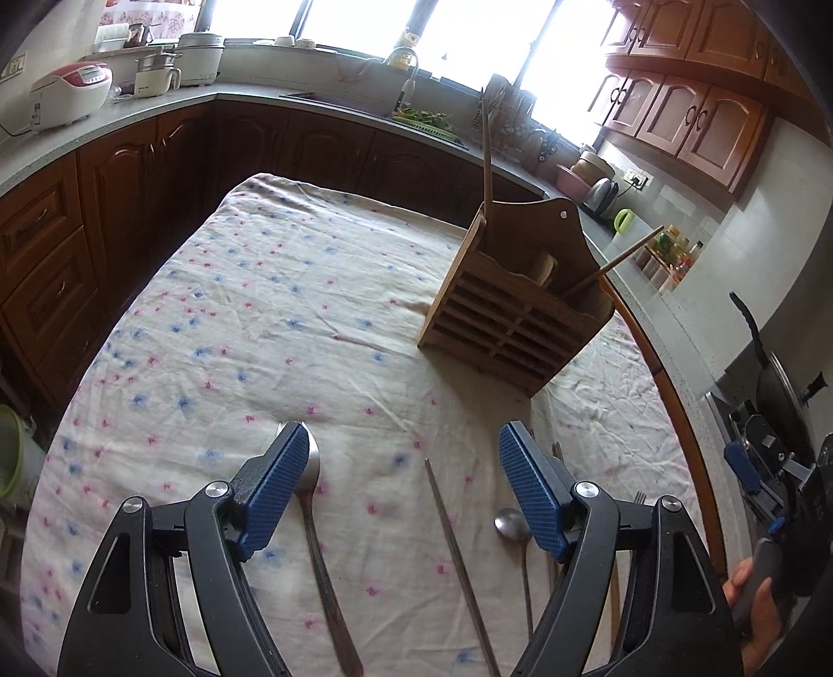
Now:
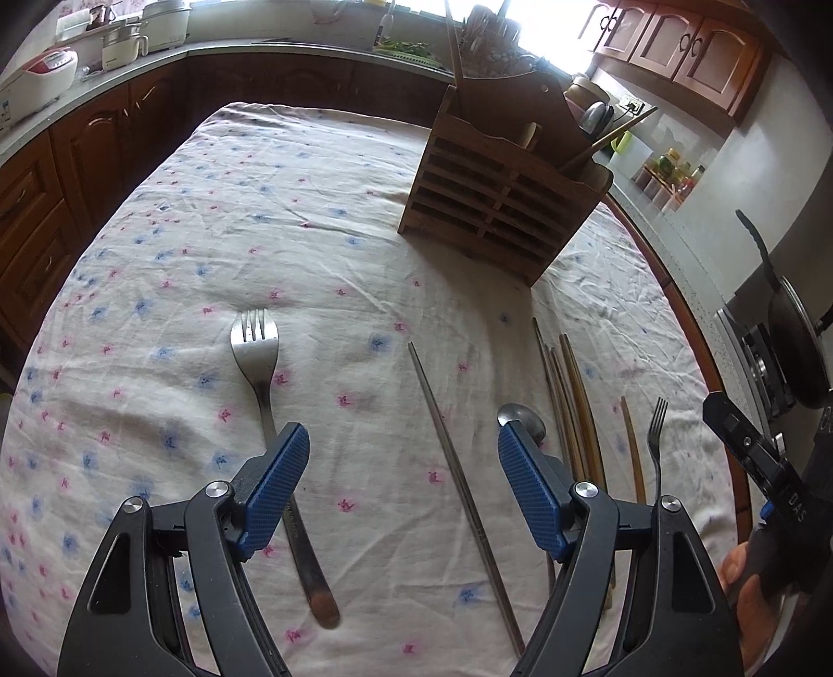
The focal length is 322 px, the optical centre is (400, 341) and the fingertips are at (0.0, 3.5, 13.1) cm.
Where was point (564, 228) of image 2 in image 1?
[566, 351]
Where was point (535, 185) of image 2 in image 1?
[545, 317]
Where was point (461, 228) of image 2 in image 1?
[474, 349]
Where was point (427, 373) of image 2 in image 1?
[439, 485]
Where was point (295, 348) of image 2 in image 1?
[331, 463]
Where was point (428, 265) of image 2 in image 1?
[443, 382]
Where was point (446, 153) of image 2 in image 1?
[470, 285]
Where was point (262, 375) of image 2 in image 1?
[304, 485]
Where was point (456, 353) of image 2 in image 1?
[463, 467]
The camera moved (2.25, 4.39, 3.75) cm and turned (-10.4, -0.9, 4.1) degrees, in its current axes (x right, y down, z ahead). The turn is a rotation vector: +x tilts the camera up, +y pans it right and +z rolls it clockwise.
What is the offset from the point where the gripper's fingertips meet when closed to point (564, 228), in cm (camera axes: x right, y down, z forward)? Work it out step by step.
Same point in image 1: (566, 351)
Lens distortion: too large to triangulate
Depth by eye ~ 23.6 cm
Right of the camera ~ 13.9 cm
Down from the camera ~ -9.6 cm
Offset = (right, down, depth) - fingertips = (13.9, -9.6, 23.6) - (0.0, 3.5, 13.1) = (13.9, -13.1, 10.5) cm
If I closed now, would that point be between the fingertips? no
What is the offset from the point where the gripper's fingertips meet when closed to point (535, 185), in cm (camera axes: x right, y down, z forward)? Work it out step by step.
Same point in image 1: (545, 317)
Lens distortion: too large to triangulate
Depth by eye ~ 21.4 cm
Right of the camera ~ 10.5 cm
Down from the camera ~ -12.2 cm
Offset = (right, down, depth) - fingertips = (10.5, -12.2, 21.4) - (0.0, 3.5, 13.1) = (10.5, -15.7, 8.3) cm
If I closed now, would that point be between the fingertips? no
